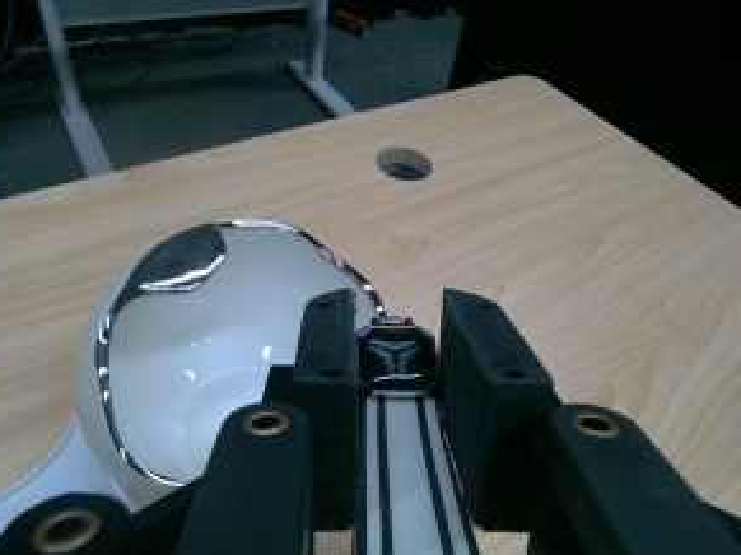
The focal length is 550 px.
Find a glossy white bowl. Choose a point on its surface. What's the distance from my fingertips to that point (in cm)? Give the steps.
Where the fingertips would meet: at (391, 342), depth ≈ 11.4 cm
Glossy white bowl: at (202, 347), depth ≈ 27.4 cm
Ahead = object depth - fingertip depth = 27.4 - 11.4 = 16.0 cm
Right of the fingertips ≈ -8.0 cm
Down from the fingertips ≈ 1.3 cm
Total distance = √(ahead² + right² + down²) = √(16.0² + (-8.0)² + 1.3²) = 17.9 cm
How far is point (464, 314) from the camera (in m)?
0.097
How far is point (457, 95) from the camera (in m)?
0.578
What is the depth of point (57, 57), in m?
1.398
